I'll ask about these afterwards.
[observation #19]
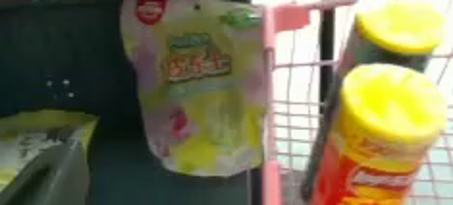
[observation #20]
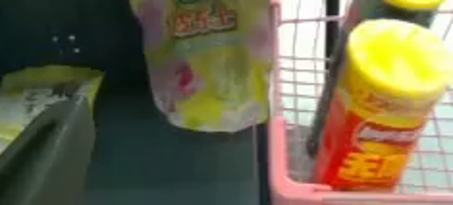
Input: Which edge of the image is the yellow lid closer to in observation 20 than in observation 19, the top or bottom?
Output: top
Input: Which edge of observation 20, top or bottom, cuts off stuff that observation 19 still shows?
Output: top
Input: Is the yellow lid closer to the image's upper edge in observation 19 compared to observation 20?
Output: no
